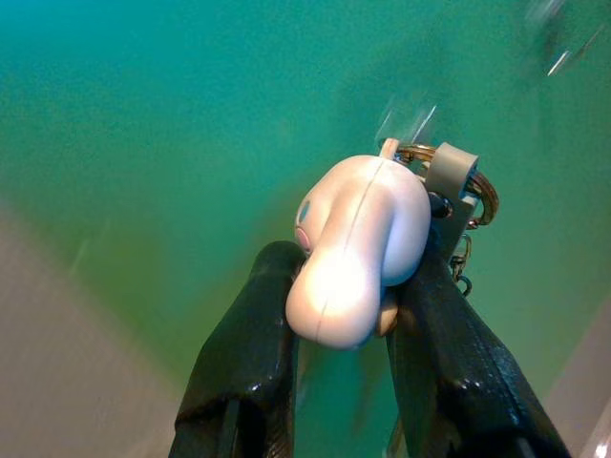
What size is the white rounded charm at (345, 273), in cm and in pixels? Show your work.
True size ≈ 3.8 cm
Opposite edges: (323, 343), (384, 158)
Size in pixels = √((384 − 323)² + (343 − 158)²) = 195 px
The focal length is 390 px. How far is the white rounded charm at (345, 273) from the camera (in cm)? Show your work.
Depth = focal length × true size / size in pixels = 390 × 3.8 / 195 = 7.6 cm
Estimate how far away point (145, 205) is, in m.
0.10
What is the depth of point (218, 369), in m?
0.06
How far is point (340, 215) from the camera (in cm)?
7.4
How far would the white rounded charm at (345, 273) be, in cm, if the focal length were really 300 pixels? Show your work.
Depth = focal length × true size / size in pixels = 300 × 3.8 / 195 = 5.8 cm
